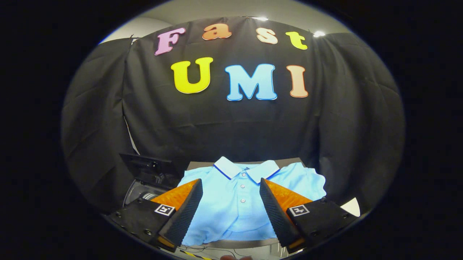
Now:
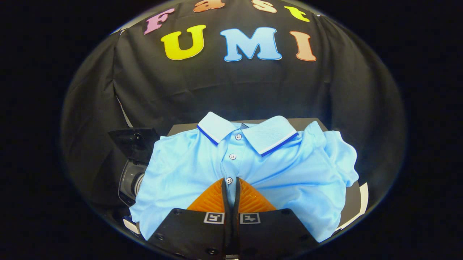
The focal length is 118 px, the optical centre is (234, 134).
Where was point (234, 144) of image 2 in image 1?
[241, 179]
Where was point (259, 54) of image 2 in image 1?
[258, 94]
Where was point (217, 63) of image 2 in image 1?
[221, 101]
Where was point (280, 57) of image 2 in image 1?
[275, 97]
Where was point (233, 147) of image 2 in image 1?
[240, 180]
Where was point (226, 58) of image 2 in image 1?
[228, 97]
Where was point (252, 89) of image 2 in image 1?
[249, 127]
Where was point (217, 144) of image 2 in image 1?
[230, 179]
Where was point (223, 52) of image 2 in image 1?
[226, 91]
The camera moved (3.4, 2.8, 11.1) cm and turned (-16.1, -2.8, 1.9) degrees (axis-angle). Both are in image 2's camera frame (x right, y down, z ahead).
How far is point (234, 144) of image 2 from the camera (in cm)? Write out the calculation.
Match in image 1: (241, 179)
Lens distortion: too large to triangulate
Estimated depth ≈ 19.0 cm
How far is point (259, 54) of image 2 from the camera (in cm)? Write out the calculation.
Match in image 1: (258, 94)
Lens distortion: too large to triangulate
Estimated depth ≈ 55.6 cm
